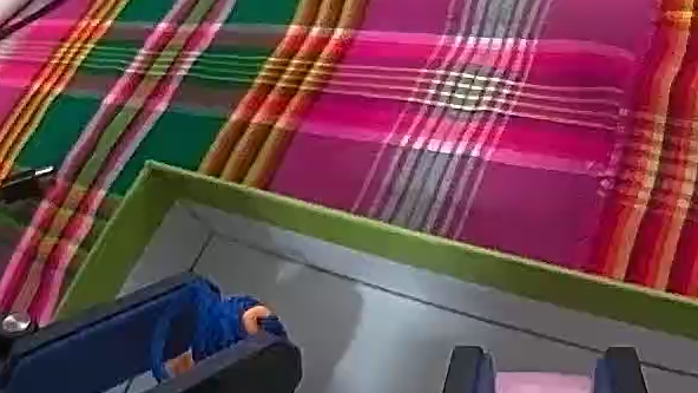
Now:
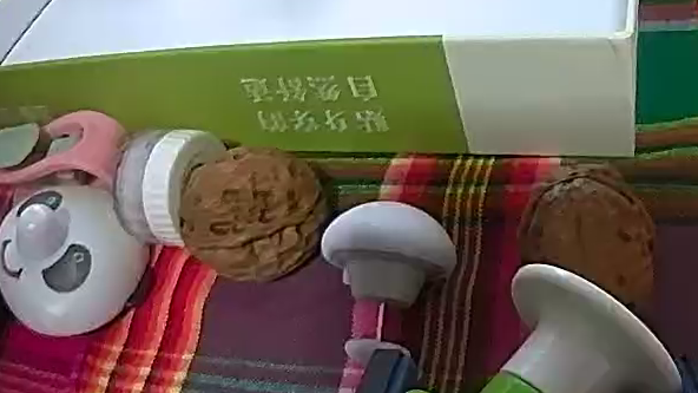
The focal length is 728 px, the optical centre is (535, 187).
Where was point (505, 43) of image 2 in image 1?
out of view
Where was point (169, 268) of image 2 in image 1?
out of view
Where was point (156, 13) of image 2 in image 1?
out of view
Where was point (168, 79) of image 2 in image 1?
out of view
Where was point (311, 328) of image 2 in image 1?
out of view
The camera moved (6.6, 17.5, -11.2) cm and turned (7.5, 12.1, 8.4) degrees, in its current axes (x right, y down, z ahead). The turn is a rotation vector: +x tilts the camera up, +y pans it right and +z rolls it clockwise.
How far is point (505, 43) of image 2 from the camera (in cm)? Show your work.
Match in image 1: out of view, so can't triangulate
Estimated depth ~ 13.9 cm
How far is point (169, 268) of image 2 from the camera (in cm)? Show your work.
Match in image 1: out of view, so can't triangulate
Estimated depth ~ 15.5 cm
